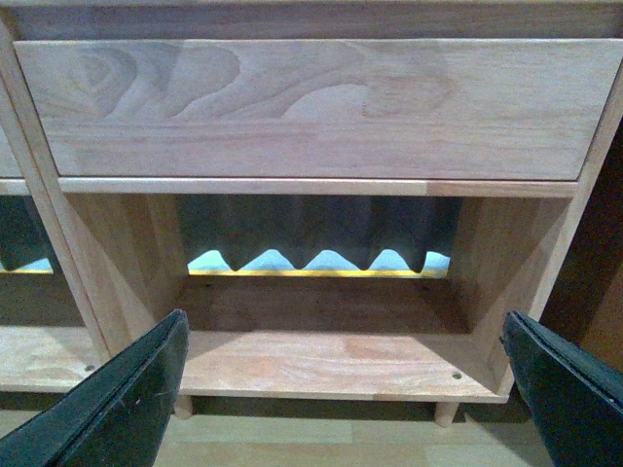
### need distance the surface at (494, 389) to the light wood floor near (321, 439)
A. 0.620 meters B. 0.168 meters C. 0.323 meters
C. 0.323 meters

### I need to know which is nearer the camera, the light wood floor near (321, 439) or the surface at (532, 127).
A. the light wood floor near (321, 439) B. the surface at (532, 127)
B. the surface at (532, 127)

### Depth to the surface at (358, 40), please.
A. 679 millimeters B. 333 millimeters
B. 333 millimeters

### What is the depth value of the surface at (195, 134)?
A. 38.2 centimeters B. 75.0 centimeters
A. 38.2 centimeters

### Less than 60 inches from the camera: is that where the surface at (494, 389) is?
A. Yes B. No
A. Yes

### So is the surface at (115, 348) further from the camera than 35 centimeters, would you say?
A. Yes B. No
A. Yes

